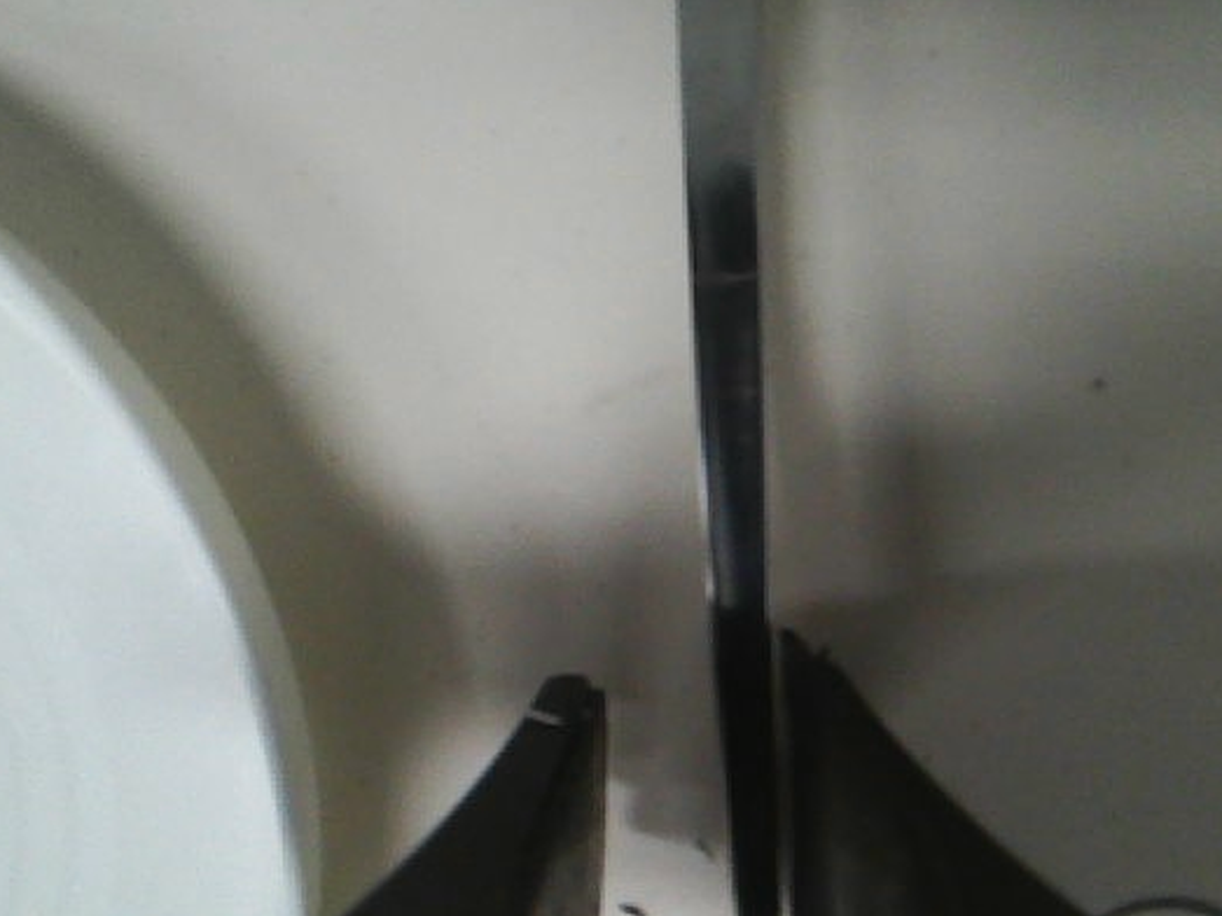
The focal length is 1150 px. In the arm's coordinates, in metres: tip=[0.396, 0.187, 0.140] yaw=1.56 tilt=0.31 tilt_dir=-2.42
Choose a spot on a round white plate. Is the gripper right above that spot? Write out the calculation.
Round white plate: at (125, 861)
Spot straight below the gripper: (729, 714)
Gap right in the image: about -0.076 m
Gap up in the image: about -0.021 m
Image right, in the arm's axes = (cos(yaw), sin(yaw)) = (cos(1.56), sin(1.56)) = (0.011, 1.000)
Image up, in the arm's axes = (-sin(yaw), cos(yaw)) = (-1.000, 0.011)
Move = gap right * image right + gap up * image up = -0.076 * (0.011, 1.000) + (-0.021) * (-1.000, 0.011) = (0.020, -0.076) m
Goal = tip + move = (0.396, 0.187) + (0.020, -0.076) = (0.416, 0.111) m
Distance to move = sqrt(0.020^2 + (-0.076)^2) = 0.079 m
Lined up (within 0.02 m)? 0.079 >= 0.02, so no
